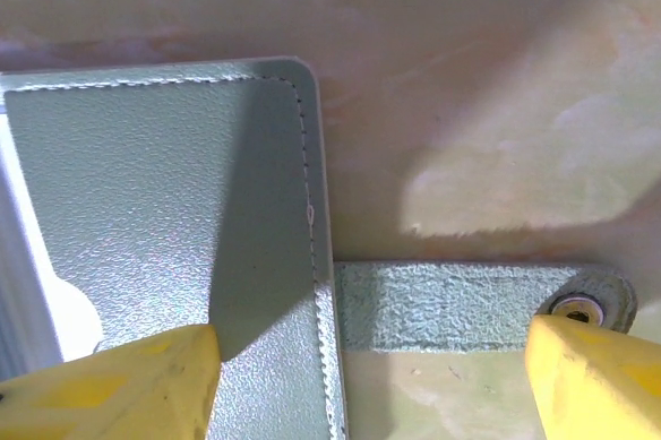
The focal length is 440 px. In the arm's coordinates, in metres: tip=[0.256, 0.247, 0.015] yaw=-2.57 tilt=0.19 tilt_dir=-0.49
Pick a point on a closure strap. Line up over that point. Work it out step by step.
Closure strap: pixel (453, 305)
Going straight down, the gripper lands at: (375, 330)
Offset right in the image: about 0.016 m
Offset up in the image: about 0.006 m
Image right, in the arm's axes = (cos(yaw), sin(yaw)) = (cos(-2.57), sin(-2.57)) = (-0.841, -0.541)
Image up, in the arm's axes = (-sin(yaw), cos(yaw)) = (0.541, -0.841)
Move = offset right * image right + offset up * image up = 0.016 * (-0.841, -0.541) + 0.006 * (0.541, -0.841) = (-0.010, -0.014) m
Goal = tip + move = (0.256, 0.247) + (-0.010, -0.014) = (0.246, 0.233) m
Distance to move = sqrt((-0.010)^2 + (-0.014)^2) = 0.017 m
Lined up before the move (within 0.02 m)? 0.017 < 0.02, so yes
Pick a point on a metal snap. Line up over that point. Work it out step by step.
Metal snap: pixel (583, 308)
Going straight down, the gripper lands at: (375, 330)
Offset right in the image: about 0.043 m
Offset up in the image: about 0.007 m
Image right, in the arm's axes = (cos(yaw), sin(yaw)) = (cos(-2.57), sin(-2.57)) = (-0.841, -0.541)
Image up, in the arm's axes = (-sin(yaw), cos(yaw)) = (0.541, -0.841)
Move = offset right * image right + offset up * image up = 0.043 * (-0.841, -0.541) + 0.007 * (0.541, -0.841) = (-0.032, -0.029) m
Goal = tip + move = (0.256, 0.247) + (-0.032, -0.029) = (0.224, 0.218) m
Distance to move = sqrt((-0.032)^2 + (-0.029)^2) = 0.043 m
Lined up before the move (within 0.02 m)? 0.043 >= 0.02, so no
